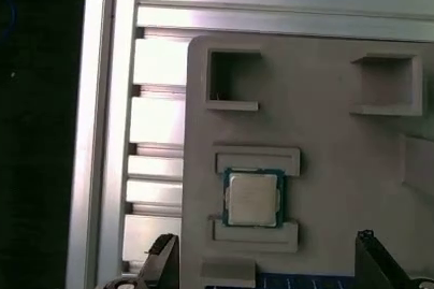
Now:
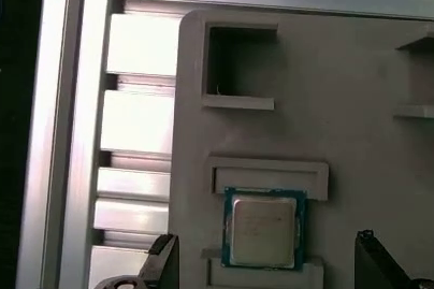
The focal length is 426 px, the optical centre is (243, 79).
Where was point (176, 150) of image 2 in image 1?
[187, 143]
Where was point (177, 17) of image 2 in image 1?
[186, 40]
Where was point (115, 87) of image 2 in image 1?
[139, 94]
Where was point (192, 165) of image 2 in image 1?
[199, 152]
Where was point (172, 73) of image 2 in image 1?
[183, 84]
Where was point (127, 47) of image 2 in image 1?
[148, 64]
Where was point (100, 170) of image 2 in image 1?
[130, 157]
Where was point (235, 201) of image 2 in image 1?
[232, 177]
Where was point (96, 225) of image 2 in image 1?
[127, 199]
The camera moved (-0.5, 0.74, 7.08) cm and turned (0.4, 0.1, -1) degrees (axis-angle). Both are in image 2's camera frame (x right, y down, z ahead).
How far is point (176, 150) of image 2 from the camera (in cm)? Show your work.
Match in image 1: (187, 143)
Lens distortion: small
Without the rotation = (187, 143) rotated by (-0.4, -0.1, 1) degrees = (185, 145)
Disparity in x = 185 - 176 = 9 px, too small to triangulate
Depth ≈ 21.2 cm
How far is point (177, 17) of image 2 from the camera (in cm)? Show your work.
Match in image 1: (186, 40)
Lens distortion: small
Without the rotation = (186, 40) rotated by (-0.4, -0.1, 1) degrees = (186, 42)
Disparity in y = 42 - 17 = 25 px
Pixels from centre = 42 - 79 = -37 px
Depth = (focal length · move down - pixels from centre · move ahead) / disparity = (426 · 0.74 - (-37) · 7.08) / 25 = (315.24 - (-261.96)) / 25 = 577.2 / 25 = 23.1 cm
